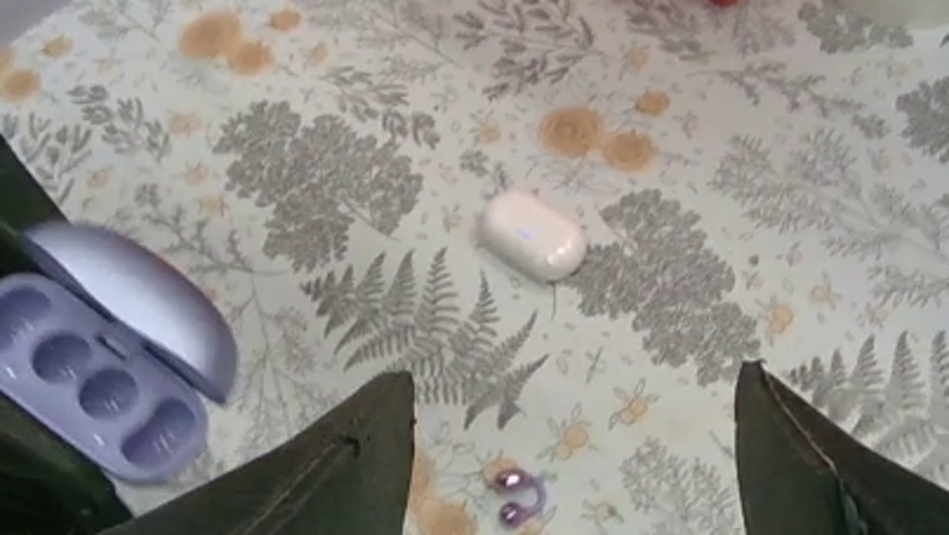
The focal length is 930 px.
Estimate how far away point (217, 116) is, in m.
0.623
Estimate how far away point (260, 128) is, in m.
0.614
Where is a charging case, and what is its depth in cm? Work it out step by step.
Location: (102, 345)
Endpoints: (15, 276), (205, 419)
Size in the image = √((205 - 15)² + (419 - 276)²) = 238 px
Real size ≈ 5.8 cm
Depth = focal length · real size / size in the image = 930 · 5.8 / 238 = 22.7 cm
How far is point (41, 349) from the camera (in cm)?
22.4
